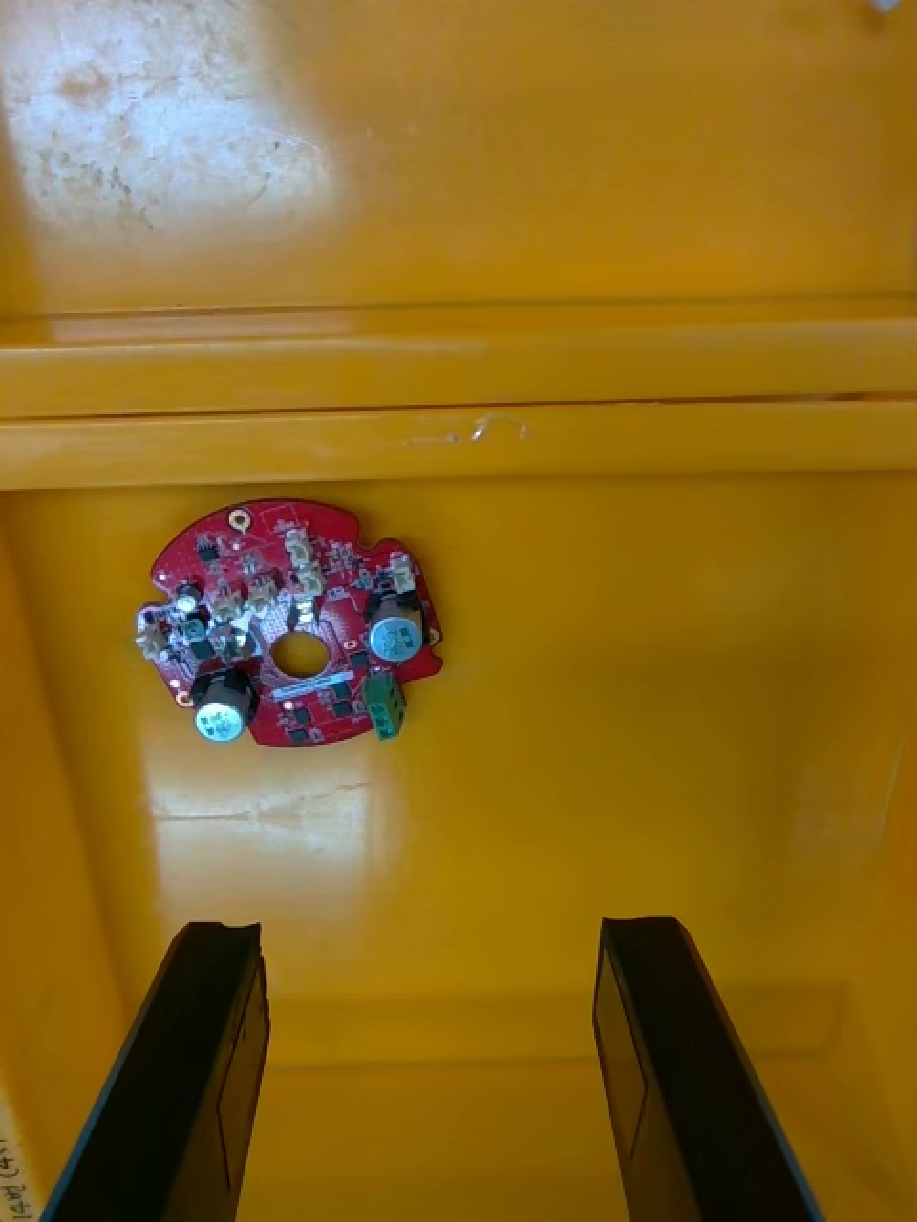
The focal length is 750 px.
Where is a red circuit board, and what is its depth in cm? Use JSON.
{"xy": [239, 554], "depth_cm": 22.4}
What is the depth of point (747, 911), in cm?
29.1
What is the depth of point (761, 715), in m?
0.259
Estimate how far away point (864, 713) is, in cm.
25.9
